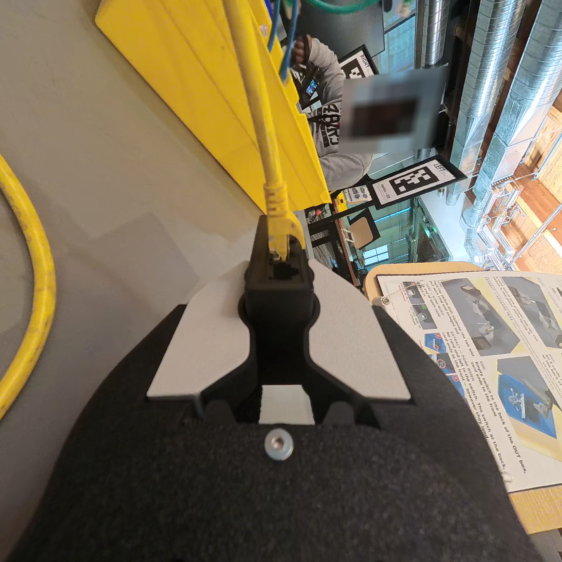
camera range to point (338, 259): 265.8 centimetres
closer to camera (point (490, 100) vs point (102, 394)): point (102, 394)
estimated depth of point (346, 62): 143.9 centimetres
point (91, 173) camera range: 13.1 centimetres
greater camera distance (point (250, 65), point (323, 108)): point (323, 108)
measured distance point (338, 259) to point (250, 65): 268.2 centimetres
